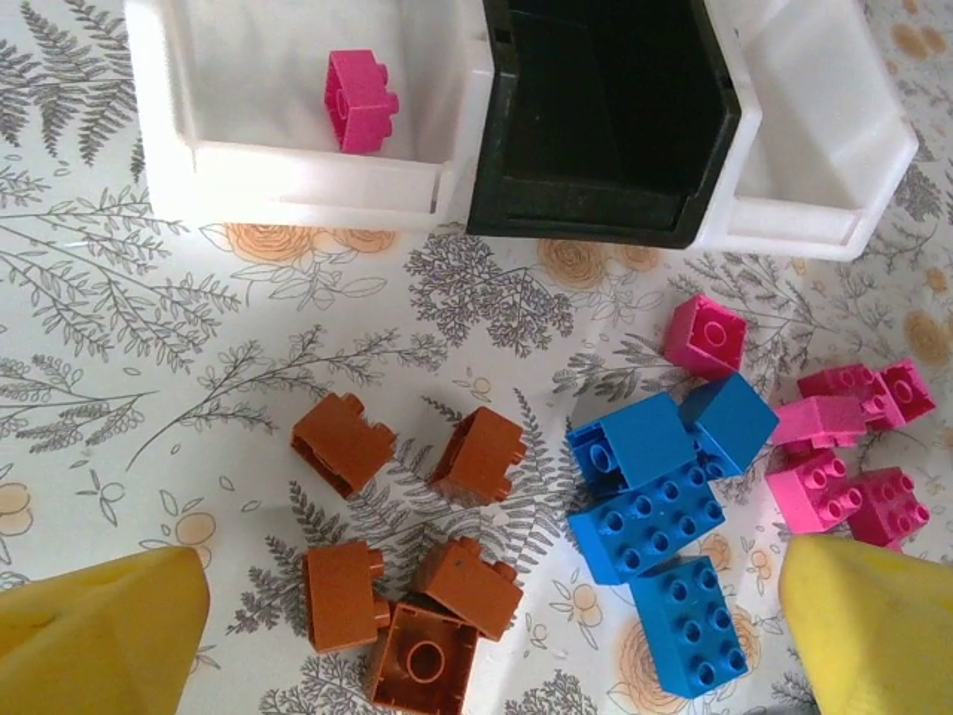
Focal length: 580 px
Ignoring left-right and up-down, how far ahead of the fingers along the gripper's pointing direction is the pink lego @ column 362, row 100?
Approximately 20.5 cm.
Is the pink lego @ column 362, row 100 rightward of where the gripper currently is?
no
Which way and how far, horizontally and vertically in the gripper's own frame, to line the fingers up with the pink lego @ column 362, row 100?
Left 5.4 cm / up 6.3 cm.
